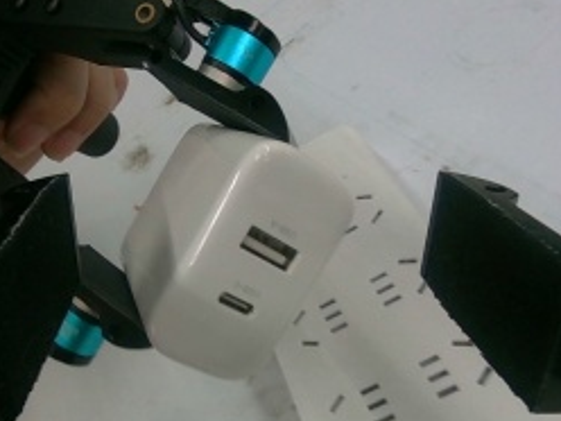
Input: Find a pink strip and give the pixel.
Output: not found
Input: Can you measure the point at (396, 198) to the point at (320, 186)? (in inches) No need to be exact. Just the number.
Output: 6
Input: Depth to the point at (5, 37), please. (in inches) No need to be exact. Just the number.
Output: 5
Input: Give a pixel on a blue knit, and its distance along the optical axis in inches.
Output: no blue knit in this image
